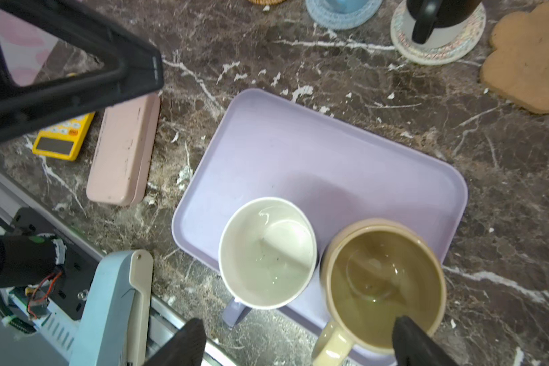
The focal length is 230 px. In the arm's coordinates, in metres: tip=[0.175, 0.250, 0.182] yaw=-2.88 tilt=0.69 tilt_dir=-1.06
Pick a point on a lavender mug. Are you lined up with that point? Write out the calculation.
Lavender mug: at (268, 252)
Going straight down, the gripper lands at: (318, 289)
Gap right in the picture ≈ -0.066 m
Gap up in the picture ≈ 0.028 m
Picture right, in the arm's axes = (cos(yaw), sin(yaw)) = (cos(-2.88), sin(-2.88)) = (-0.966, -0.259)
Picture up, in the arm's axes = (-sin(yaw), cos(yaw)) = (0.259, -0.966)
Move = gap right * picture right + gap up * picture up = -0.066 * (-0.966, -0.259) + 0.028 * (0.259, -0.966) = (0.071, -0.010) m
New position = tip + move = (0.175, 0.250) + (0.071, -0.010) = (0.246, 0.240) m
Distance to move = sqrt(0.071^2 + (-0.010)^2) = 0.072 m
Lined up (within 0.02 m)? 0.072 >= 0.02, so no
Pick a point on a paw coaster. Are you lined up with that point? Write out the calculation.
Paw coaster: at (545, 52)
Going straight down, the gripper lands at: (318, 289)
Gap right in the picture ≈ 0.253 m
Gap up in the picture ≈ 0.231 m
Picture right, in the arm's axes = (cos(yaw), sin(yaw)) = (cos(-2.88), sin(-2.88)) = (-0.966, -0.259)
Picture up, in the arm's axes = (-sin(yaw), cos(yaw)) = (0.259, -0.966)
Move = gap right * picture right + gap up * picture up = 0.253 * (-0.966, -0.259) + 0.231 * (0.259, -0.966) = (-0.185, -0.289) m
New position = tip + move = (0.175, 0.250) + (-0.185, -0.289) = (-0.010, -0.039) m
Distance to move = sqrt((-0.185)^2 + (-0.289)^2) = 0.343 m
Lined up (within 0.02 m)? 0.343 >= 0.02, so no
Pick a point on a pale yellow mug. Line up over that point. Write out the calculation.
Pale yellow mug: at (383, 282)
Going straight down, the gripper lands at: (318, 289)
Gap right in the picture ≈ 0.063 m
Gap up in the picture ≈ -0.001 m
Picture right, in the arm's axes = (cos(yaw), sin(yaw)) = (cos(-2.88), sin(-2.88)) = (-0.966, -0.259)
Picture up, in the arm's axes = (-sin(yaw), cos(yaw)) = (0.259, -0.966)
Move = gap right * picture right + gap up * picture up = 0.063 * (-0.966, -0.259) + (-0.001) * (0.259, -0.966) = (-0.061, -0.015) m
New position = tip + move = (0.175, 0.250) + (-0.061, -0.015) = (0.114, 0.235) m
Distance to move = sqrt((-0.061)^2 + (-0.015)^2) = 0.063 m
Already lined up (within 0.02 m)? 0.063 >= 0.02, so no
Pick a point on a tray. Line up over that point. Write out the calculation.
Tray: at (291, 139)
Going straight down, the gripper lands at: (318, 289)
Gap right in the picture ≈ -0.038 m
Gap up in the picture ≈ 0.162 m
Picture right, in the arm's axes = (cos(yaw), sin(yaw)) = (cos(-2.88), sin(-2.88)) = (-0.966, -0.259)
Picture up, in the arm's axes = (-sin(yaw), cos(yaw)) = (0.259, -0.966)
Move = gap right * picture right + gap up * picture up = -0.038 * (-0.966, -0.259) + 0.162 * (0.259, -0.966) = (0.079, -0.147) m
New position = tip + move = (0.175, 0.250) + (0.079, -0.147) = (0.254, 0.103) m
Distance to move = sqrt(0.079^2 + (-0.147)^2) = 0.167 m
Already lined up (within 0.02 m)? 0.167 >= 0.02, so no
